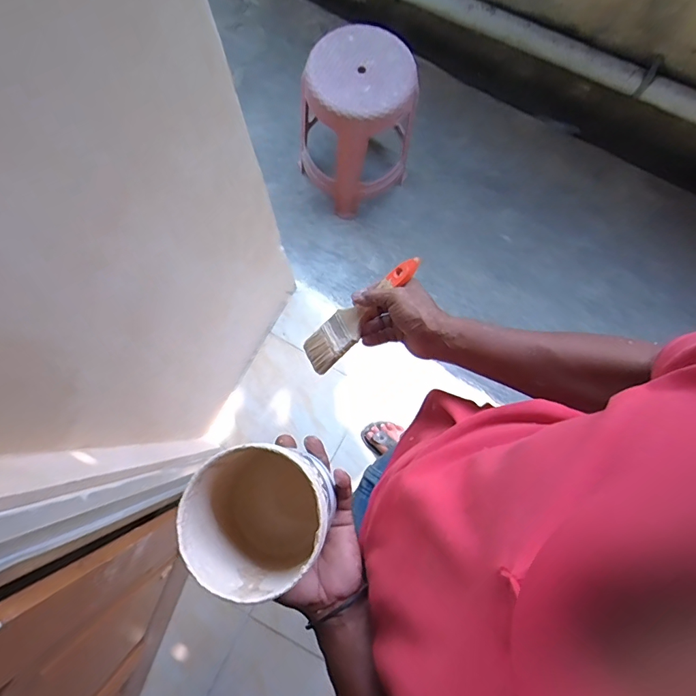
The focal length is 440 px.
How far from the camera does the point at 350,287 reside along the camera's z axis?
154.5 centimetres

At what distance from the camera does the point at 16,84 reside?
0.432 metres

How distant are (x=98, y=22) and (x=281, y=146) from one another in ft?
4.293

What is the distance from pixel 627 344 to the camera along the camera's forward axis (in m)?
0.449

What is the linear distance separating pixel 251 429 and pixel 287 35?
5.170 ft

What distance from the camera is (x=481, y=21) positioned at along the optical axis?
160.0 centimetres

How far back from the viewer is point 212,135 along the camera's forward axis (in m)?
0.649

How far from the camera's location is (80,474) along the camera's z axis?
26.25 inches

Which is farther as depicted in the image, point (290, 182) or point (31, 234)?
point (290, 182)

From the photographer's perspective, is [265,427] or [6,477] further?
[265,427]

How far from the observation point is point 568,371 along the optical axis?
0.472 meters

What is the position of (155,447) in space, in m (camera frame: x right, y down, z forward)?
(-0.454, 0.234, 1.030)

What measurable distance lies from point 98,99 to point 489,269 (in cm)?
131.3

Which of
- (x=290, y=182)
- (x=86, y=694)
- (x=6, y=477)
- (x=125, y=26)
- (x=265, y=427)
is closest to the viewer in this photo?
(x=125, y=26)

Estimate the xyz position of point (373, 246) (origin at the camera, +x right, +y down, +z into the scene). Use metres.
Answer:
(0.089, -0.364, 1.569)

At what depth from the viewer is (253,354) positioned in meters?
1.464

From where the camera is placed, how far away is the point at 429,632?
28.9cm

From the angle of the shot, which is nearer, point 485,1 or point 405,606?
point 405,606

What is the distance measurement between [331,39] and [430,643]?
55.04 inches

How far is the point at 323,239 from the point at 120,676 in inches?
55.51

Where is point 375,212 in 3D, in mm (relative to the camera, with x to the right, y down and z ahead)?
(99, -487, 1572)

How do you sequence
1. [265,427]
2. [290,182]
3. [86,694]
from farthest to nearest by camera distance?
1. [290,182]
2. [265,427]
3. [86,694]

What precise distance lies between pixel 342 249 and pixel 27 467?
3.915 feet
